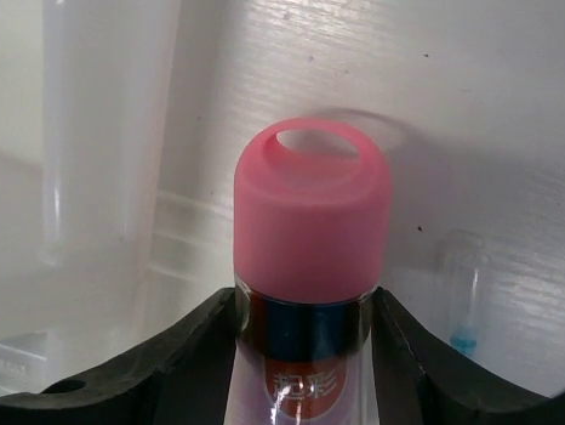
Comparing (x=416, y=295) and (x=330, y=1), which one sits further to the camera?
(x=416, y=295)

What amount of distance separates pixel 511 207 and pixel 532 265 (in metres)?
0.022

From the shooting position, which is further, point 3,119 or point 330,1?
point 3,119

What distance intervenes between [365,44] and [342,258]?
0.198ft

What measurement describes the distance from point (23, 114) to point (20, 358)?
0.103 metres

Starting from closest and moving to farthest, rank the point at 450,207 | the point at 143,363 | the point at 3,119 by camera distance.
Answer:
the point at 143,363, the point at 450,207, the point at 3,119

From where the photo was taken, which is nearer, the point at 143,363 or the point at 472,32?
the point at 143,363

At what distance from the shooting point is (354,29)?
0.133 metres

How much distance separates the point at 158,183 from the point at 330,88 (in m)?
0.066

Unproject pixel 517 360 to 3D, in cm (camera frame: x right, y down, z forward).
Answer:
(8.4, 5.3, 16.1)

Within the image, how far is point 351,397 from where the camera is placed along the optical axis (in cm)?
14.2

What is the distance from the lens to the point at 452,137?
13.8 cm

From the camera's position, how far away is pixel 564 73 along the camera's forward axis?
124mm

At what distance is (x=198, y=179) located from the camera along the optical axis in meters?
0.163

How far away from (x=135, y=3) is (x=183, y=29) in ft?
0.102

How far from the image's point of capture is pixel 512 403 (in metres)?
0.062

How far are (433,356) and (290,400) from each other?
61 mm

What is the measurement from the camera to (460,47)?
128 millimetres

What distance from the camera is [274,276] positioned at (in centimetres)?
12.6

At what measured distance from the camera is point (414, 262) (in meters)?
0.156

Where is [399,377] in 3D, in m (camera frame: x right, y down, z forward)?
(0.023, 0.032, 0.088)

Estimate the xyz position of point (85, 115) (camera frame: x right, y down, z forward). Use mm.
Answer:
(-48, -23, 121)

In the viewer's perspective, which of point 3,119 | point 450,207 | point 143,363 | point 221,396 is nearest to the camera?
point 143,363
